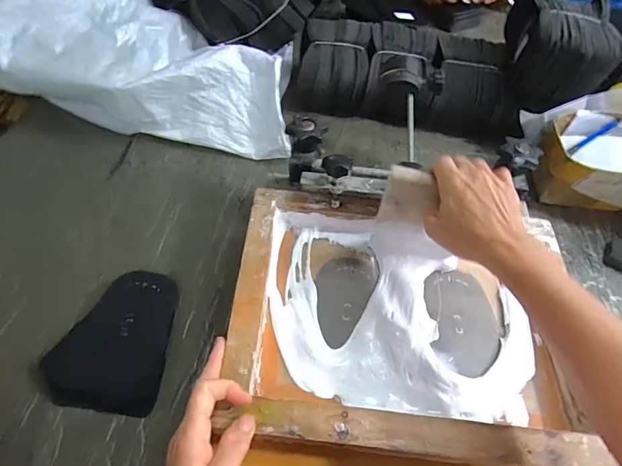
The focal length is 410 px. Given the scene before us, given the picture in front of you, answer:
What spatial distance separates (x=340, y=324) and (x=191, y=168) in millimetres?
353

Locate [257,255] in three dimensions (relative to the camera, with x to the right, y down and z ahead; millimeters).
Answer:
(-57, 24, 438)

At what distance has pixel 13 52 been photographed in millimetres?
566

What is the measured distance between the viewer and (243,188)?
61.3 cm

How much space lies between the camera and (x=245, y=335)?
385 millimetres

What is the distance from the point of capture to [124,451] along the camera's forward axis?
39.3 cm

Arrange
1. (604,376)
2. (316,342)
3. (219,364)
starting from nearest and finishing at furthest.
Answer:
(604,376), (219,364), (316,342)

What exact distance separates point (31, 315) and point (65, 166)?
240 millimetres

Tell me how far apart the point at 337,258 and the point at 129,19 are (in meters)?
0.499

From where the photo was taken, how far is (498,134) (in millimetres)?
681

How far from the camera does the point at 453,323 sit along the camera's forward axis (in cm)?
43.4

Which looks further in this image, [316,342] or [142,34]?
[142,34]

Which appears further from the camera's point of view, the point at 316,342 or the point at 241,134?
the point at 241,134

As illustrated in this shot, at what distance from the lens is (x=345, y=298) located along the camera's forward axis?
1.462 ft

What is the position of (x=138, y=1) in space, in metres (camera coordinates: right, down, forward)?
(-0.271, -0.365, 0.646)

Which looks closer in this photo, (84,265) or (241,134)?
(84,265)

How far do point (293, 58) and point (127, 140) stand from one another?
0.355m

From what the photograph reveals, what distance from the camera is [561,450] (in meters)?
0.337

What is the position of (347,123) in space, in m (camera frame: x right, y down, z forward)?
(0.065, -0.193, 0.727)

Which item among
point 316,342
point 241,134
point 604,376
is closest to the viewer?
point 604,376

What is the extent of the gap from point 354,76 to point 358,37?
0.082m

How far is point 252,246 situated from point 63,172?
34.6 centimetres

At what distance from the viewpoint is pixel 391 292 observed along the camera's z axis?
444mm
